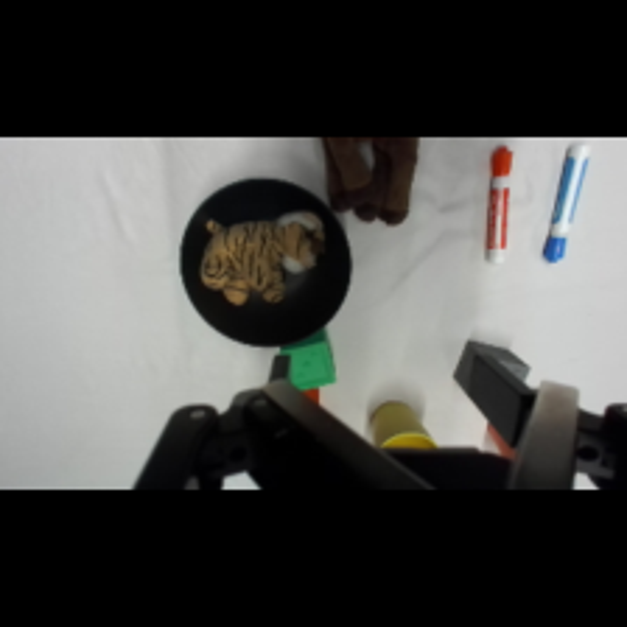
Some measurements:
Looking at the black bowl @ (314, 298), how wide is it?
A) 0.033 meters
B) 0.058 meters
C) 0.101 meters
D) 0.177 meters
D)

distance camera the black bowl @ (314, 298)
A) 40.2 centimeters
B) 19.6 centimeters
A)

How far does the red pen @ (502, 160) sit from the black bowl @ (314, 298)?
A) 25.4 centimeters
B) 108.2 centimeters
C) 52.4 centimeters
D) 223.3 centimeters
A)

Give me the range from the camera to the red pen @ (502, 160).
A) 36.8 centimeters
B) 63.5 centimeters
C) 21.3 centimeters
A)

